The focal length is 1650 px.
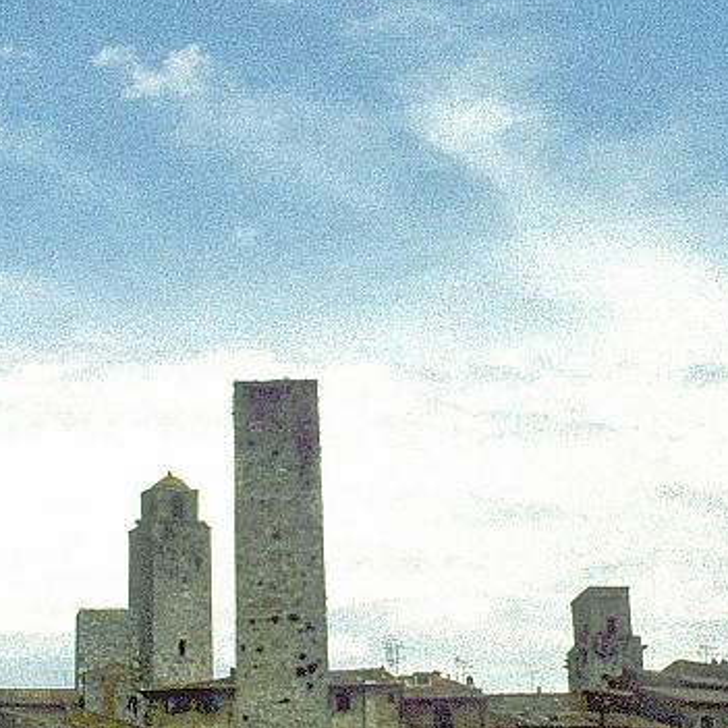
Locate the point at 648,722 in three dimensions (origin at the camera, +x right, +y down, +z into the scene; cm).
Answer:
(1342, 1695, 7901)

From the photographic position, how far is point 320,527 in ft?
233

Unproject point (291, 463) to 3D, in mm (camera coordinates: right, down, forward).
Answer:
(-3145, 4283, 71444)

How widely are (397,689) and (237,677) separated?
8.54 metres

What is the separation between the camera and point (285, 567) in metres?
70.3

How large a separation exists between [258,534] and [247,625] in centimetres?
387

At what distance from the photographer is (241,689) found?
70.1 metres

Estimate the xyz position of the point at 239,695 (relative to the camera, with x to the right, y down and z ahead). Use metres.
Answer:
(-5.25, 13.95, 69.97)

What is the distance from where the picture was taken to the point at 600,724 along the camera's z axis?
75.0m

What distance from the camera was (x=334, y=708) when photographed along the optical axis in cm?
7490

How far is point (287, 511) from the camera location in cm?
7107

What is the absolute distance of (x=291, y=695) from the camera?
69690 mm

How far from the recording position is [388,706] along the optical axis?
74938 millimetres

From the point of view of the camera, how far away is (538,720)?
7621 centimetres
